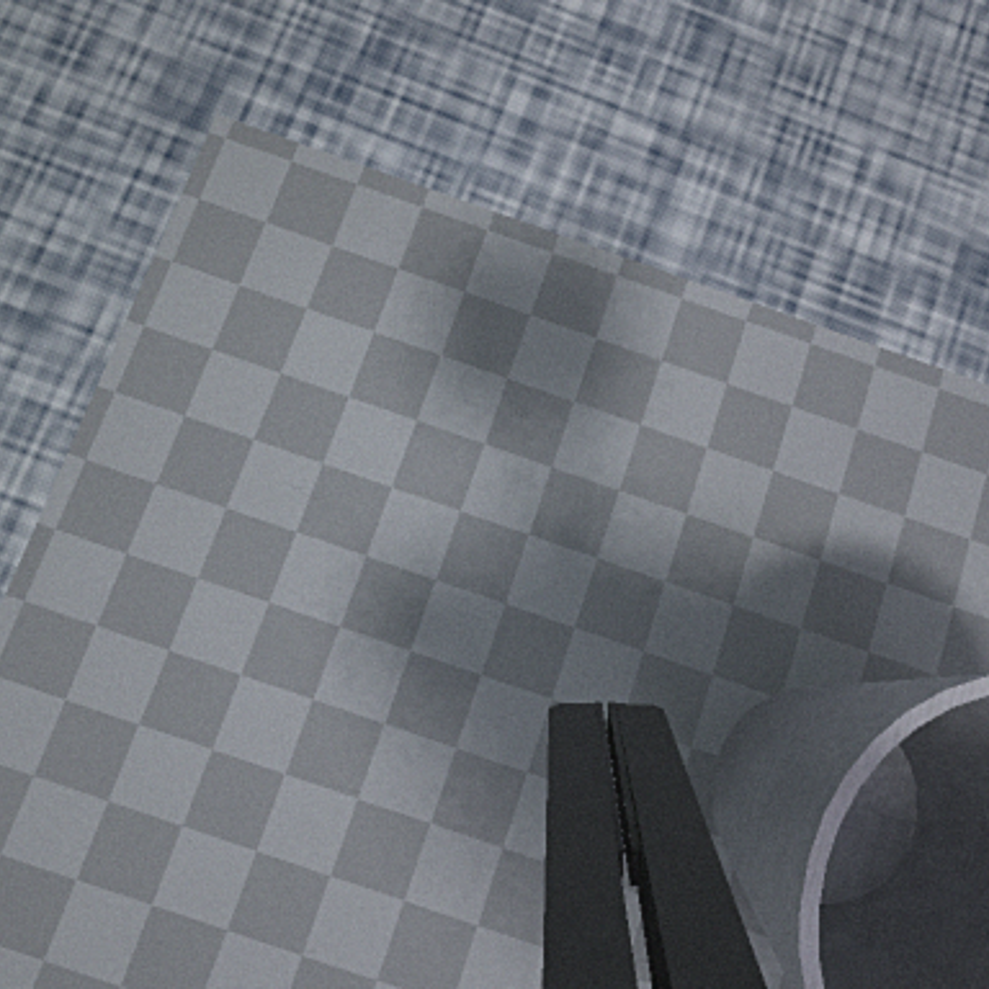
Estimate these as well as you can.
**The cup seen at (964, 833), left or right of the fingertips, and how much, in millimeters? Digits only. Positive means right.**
99

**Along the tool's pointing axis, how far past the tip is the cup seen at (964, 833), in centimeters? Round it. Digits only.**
7

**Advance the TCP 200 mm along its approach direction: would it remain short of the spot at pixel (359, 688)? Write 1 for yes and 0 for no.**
0

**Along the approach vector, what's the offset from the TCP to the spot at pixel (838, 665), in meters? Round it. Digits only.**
0.10

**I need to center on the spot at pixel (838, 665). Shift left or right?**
right

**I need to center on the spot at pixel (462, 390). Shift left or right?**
left

